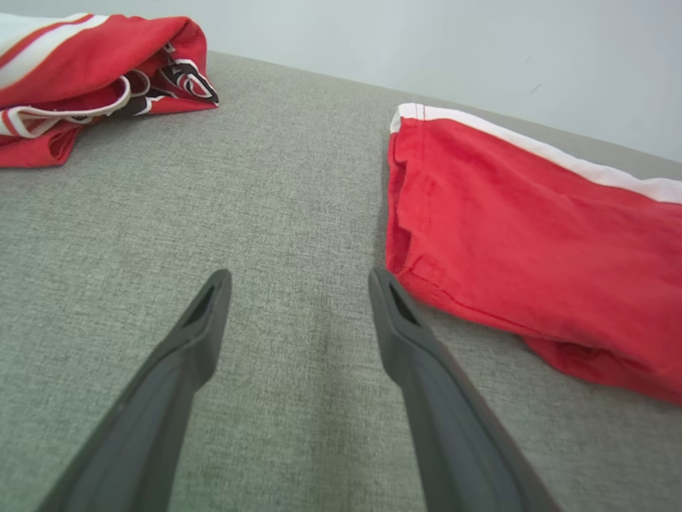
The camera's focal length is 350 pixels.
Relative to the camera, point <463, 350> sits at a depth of 15 cm.
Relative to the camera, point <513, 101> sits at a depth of 55 cm.
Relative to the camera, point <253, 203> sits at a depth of 17 cm.
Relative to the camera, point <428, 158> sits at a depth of 21 cm.
